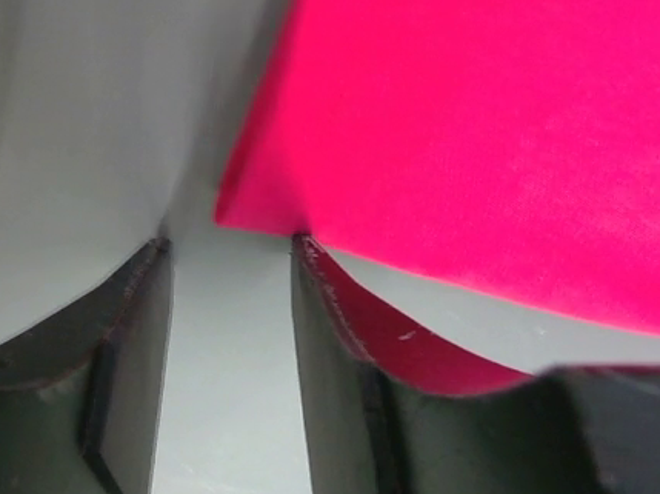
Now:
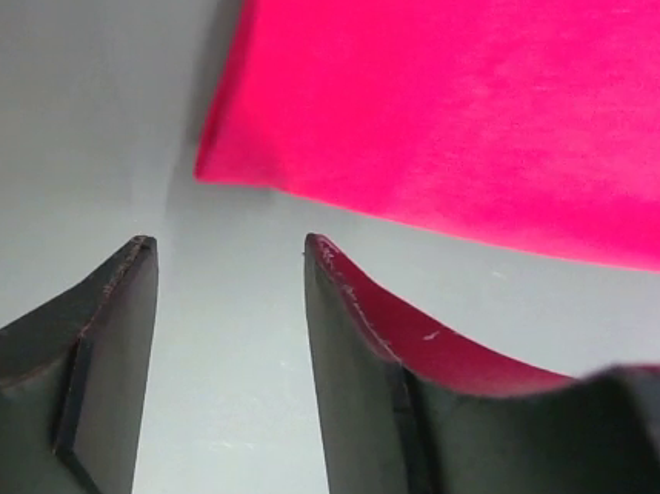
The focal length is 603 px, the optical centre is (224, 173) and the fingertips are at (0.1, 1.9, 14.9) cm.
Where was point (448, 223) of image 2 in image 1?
[482, 281]
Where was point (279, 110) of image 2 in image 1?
[310, 151]
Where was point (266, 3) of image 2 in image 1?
[307, 34]
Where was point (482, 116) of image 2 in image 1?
[526, 168]
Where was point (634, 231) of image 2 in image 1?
out of view
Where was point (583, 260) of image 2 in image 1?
[621, 327]
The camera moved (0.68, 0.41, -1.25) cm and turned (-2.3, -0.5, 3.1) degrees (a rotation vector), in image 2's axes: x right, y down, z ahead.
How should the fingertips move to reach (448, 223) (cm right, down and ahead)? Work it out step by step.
Same point in image 1: (482, 281)
Lens distortion: small
Corrected for the turn = (482, 281) rotated by (2.3, 0.5, -3.1) degrees = (492, 242)
Disparity in x = 492 - 448 = 44 px
Pixels from centre = 492 - 224 = 268 px
Depth = (focal length · move right - pixels from centre · move ahead) / disparity = (603 · 0.68 - 268 · (-1.25)) / 44 = (410.04 - (-335)) / 44 = 745.04 / 44 = 16.9 cm
Right of the camera = (x - centre x) · depth / focal length = (448 - 224) · 16.9 / 603 = 6.3 cm
Down from the camera = (y - centre y) · depth / focal length = (223 - 173) · 16.9 / 603 = 1.4 cm
From the fingertips = (right, down, depth) - fingertips = (6.3, 1.4, 16.9) - (0.1, 1.9, 14.9) = (6.2, -0.5, 2.0) cm
Between the fingers? no
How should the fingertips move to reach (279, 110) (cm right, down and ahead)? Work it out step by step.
Same point in image 1: (310, 151)
Lens distortion: small
Corrected for the turn = (310, 151) rotated by (2.3, 0.5, -3.1) degrees = (314, 122)
Disparity in x = 314 - 279 = 35 px
Pixels from centre = 314 - 224 = 90 px
Depth = (focal length · move right - pixels from centre · move ahead) / disparity = (603 · 0.68 - 90 · (-1.25)) / 35 = (410.04 - (-112.5)) / 35 = 522.54 / 35 = 14.9 cm
Right of the camera = (x - centre x) · depth / focal length = (279 - 224) · 14.9 / 603 = 1.4 cm
Down from the camera = (y - centre y) · depth / focal length = (110 - 173) · 14.9 / 603 = -1.6 cm
From the fingertips = (right, down, depth) - fingertips = (1.4, -1.6, 14.9) - (0.1, 1.9, 14.9) = (1.3, -3.5, 0.0) cm
Between the fingers? no
